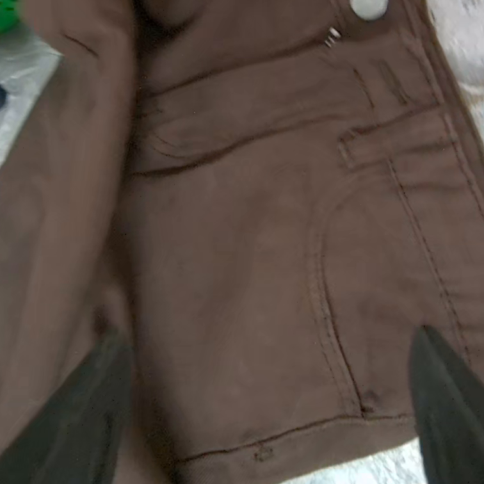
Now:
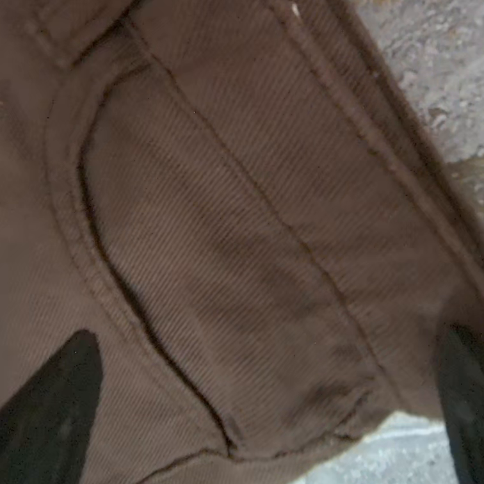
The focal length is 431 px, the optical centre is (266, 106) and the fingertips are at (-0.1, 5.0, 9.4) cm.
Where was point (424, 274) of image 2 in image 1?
out of view
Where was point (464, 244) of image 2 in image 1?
out of view
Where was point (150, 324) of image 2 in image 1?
[334, 318]
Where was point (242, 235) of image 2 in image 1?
[411, 278]
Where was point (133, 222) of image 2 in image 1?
[347, 255]
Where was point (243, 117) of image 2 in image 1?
[436, 217]
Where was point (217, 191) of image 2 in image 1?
[405, 251]
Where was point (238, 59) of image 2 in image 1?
[443, 191]
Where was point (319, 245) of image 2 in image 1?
[455, 293]
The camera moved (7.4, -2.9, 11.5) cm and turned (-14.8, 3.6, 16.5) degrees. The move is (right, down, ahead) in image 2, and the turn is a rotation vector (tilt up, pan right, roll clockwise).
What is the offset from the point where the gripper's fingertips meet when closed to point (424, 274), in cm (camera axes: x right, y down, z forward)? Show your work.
Same point in image 1: out of view, so can't triangulate
Depth: about 9.3 cm
Right of the camera: about 3.5 cm
Down from the camera: about 3.4 cm
Offset = (right, down, depth) - fingertips = (3.5, 3.4, 9.3) - (-0.1, 5.0, 9.4) = (3.6, -1.6, -0.1) cm
Is that point where the fingertips would close? maybe
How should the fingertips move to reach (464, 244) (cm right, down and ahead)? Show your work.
Same point in image 1: out of view, so can't triangulate
Depth: about 8.9 cm
Right of the camera: about 4.1 cm
Down from the camera: about 2.7 cm
Offset = (right, down, depth) - fingertips = (4.1, 2.7, 8.9) - (-0.1, 5.0, 9.4) = (4.2, -2.3, -0.5) cm
Is that point where the fingertips would close? no
